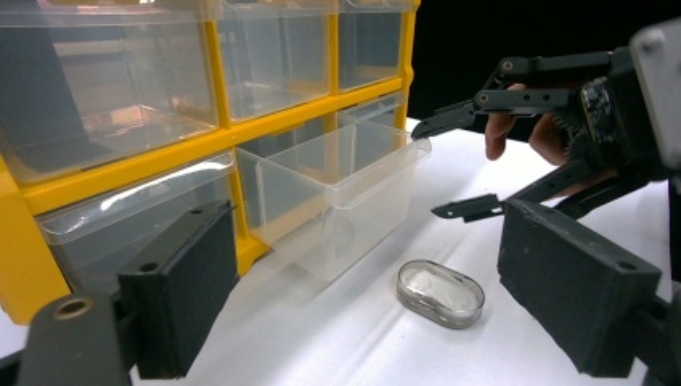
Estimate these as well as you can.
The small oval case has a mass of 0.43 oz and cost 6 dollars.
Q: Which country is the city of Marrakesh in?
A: Morocco
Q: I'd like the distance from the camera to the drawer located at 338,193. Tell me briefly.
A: Along the camera's viewing axis, the drawer located at 338,193 is 20.5 cm out.
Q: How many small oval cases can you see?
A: There is one small oval case.
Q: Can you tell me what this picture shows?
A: A black gripper reaches toward an open clear drawer in a yellow-framed storage unit, with a small oval case lying nearby and another gripper-like device at the right.
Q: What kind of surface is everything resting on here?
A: A plain white surface
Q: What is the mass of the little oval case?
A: The small oval case has a mass of 0.43 oz.
